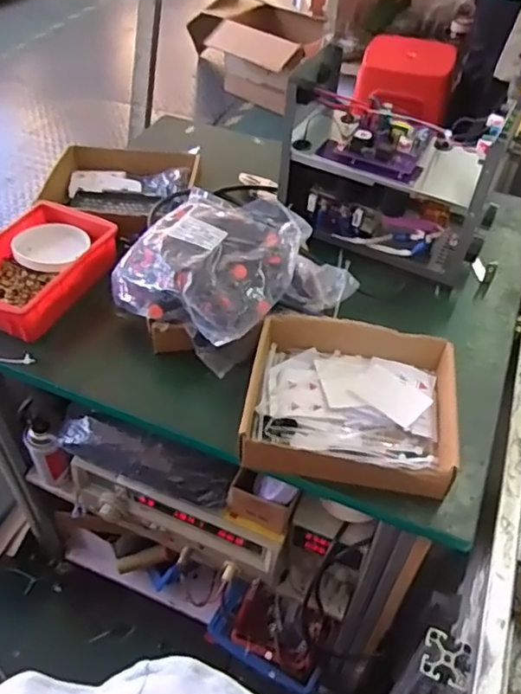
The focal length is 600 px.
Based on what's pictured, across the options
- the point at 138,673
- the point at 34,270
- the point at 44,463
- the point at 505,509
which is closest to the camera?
the point at 138,673

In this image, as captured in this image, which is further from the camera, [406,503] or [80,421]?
[80,421]

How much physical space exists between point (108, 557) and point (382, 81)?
5.835 ft

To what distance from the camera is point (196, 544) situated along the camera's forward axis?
2.956 feet

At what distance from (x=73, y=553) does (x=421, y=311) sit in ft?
2.87

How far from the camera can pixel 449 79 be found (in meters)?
2.11

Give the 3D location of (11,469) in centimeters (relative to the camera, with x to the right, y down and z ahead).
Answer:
(-45.3, 22.3, 109.0)

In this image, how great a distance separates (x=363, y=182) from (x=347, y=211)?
0.05m

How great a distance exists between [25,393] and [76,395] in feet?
1.08

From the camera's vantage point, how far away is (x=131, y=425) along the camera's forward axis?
86.2 centimetres

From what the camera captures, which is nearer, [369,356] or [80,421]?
[369,356]

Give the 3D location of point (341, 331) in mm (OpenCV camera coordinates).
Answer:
(95, -18, 714)

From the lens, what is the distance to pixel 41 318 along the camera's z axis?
0.73 metres

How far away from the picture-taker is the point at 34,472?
1034 millimetres

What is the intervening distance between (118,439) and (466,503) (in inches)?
19.08

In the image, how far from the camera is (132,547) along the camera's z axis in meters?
1.19

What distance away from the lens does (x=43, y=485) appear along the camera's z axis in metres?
1.03

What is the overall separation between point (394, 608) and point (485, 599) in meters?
0.28

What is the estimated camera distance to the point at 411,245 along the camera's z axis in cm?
84.9

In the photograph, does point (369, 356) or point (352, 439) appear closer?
point (352, 439)

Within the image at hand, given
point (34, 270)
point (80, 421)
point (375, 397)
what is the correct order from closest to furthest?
point (375, 397) < point (34, 270) < point (80, 421)

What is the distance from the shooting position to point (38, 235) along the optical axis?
81.0 cm

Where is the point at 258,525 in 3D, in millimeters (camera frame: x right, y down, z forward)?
(-3, 248, 834)
